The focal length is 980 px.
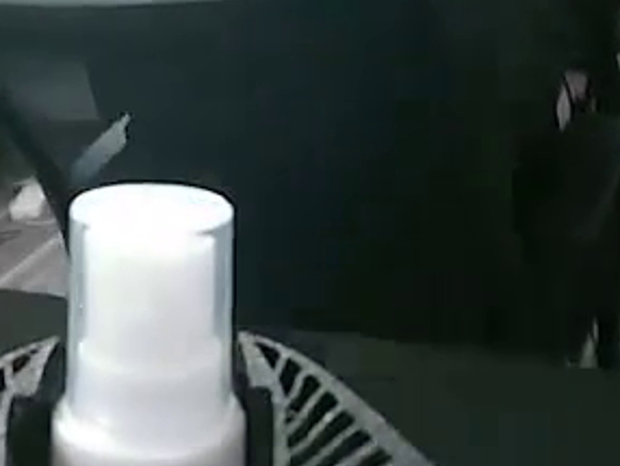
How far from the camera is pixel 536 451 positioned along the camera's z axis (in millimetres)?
433

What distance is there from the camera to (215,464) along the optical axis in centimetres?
12.0

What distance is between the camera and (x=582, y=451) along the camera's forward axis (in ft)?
1.410

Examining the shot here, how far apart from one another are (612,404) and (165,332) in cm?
37.2

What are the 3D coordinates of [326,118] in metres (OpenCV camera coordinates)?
(0.011, -0.076, 0.656)

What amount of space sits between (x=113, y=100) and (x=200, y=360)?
1.999ft

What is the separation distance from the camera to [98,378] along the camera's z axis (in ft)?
0.382

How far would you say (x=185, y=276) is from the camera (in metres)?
0.114

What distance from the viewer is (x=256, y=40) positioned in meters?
0.627

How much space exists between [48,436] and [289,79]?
0.537 metres

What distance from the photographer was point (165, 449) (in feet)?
0.383

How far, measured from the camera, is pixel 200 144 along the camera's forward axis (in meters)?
0.697

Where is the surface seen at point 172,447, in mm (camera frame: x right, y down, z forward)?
(-16, 26, 117)

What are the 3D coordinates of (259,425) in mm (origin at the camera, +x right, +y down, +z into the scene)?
(-6, 24, 122)

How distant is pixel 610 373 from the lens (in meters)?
0.467

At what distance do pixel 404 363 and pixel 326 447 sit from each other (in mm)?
389
